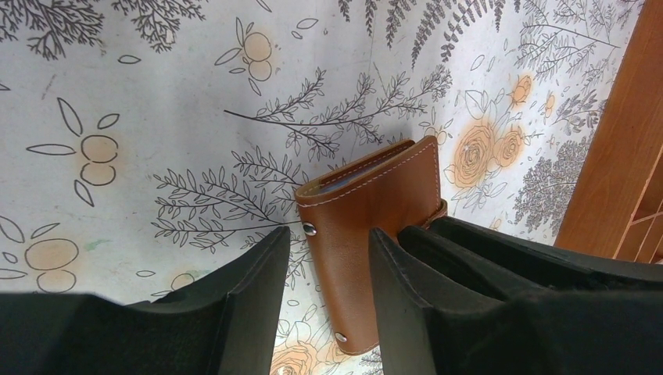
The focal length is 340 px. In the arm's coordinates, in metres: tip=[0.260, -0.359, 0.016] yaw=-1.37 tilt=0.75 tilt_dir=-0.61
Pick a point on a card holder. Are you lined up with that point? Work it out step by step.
Card holder: pixel (378, 193)
Where the gripper would land if lowered straight down: (328, 233)
Offset right in the picture ≈ 0.023 m
Offset up in the picture ≈ 0.017 m
Picture right, in the arm's axes = (cos(yaw), sin(yaw)) = (cos(-1.37), sin(-1.37)) = (0.199, -0.980)
Picture up, in the arm's axes = (-sin(yaw), cos(yaw)) = (0.980, 0.199)
Move = offset right * picture right + offset up * picture up = 0.023 * (0.199, -0.980) + 0.017 * (0.980, 0.199) = (0.021, -0.019) m
New position = tip + move = (0.260, -0.359) + (0.021, -0.019) = (0.281, -0.378) m
Length of the move = sqrt(0.021^2 + (-0.019)^2) = 0.028 m
Lined up (within 0.02 m)? 0.028 >= 0.02, so no
